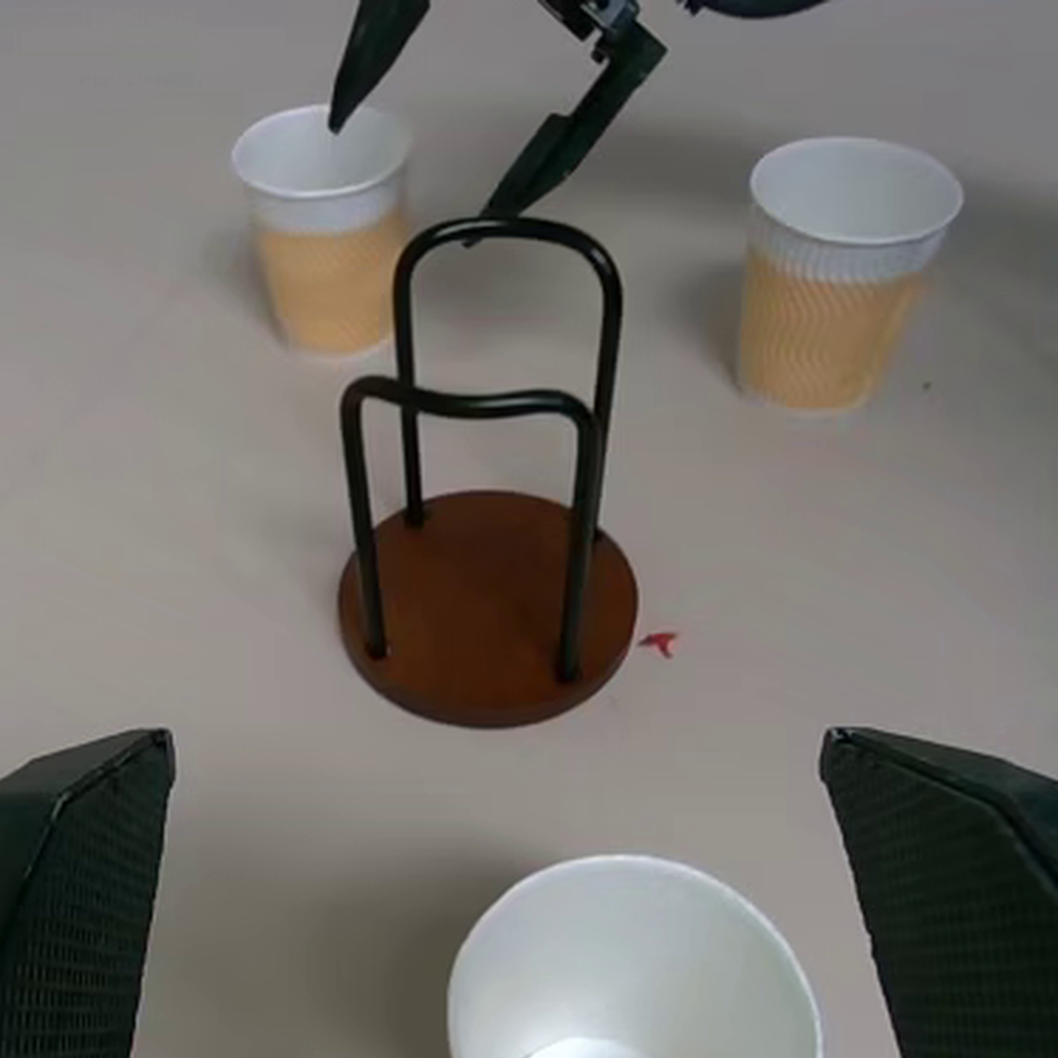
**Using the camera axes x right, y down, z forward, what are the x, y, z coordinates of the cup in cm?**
(17.6, -17.6, 41.3)

